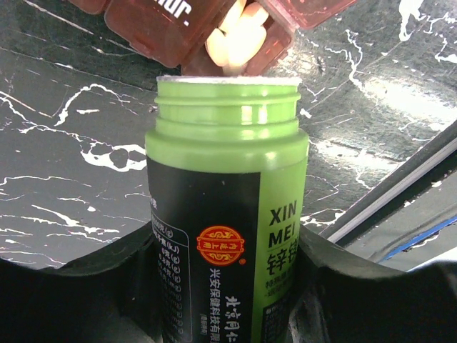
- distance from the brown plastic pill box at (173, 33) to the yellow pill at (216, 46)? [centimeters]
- 1.6 centimetres.
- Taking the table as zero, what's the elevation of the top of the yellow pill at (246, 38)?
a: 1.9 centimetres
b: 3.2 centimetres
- a
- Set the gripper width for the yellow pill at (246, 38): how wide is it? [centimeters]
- 1.6 centimetres.
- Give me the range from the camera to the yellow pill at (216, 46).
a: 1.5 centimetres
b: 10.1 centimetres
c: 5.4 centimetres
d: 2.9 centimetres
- b
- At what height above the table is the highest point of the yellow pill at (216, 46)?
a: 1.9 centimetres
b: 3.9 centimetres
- a
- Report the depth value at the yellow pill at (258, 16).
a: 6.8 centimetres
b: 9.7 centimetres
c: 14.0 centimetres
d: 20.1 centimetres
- b
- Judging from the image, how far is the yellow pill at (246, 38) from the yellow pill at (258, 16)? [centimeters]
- 0.8 centimetres.
